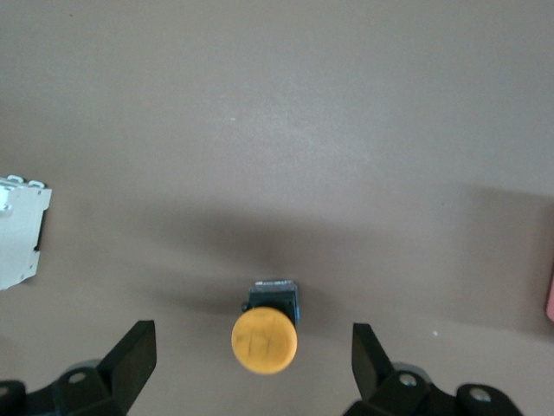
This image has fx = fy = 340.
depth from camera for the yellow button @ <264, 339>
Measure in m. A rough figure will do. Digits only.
0.19
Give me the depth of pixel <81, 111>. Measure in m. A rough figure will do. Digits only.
0.26
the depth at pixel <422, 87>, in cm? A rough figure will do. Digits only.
26
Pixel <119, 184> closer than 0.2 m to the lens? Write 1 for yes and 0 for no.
0
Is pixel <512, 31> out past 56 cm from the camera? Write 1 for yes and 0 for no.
0
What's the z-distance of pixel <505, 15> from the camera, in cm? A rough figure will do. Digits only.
25
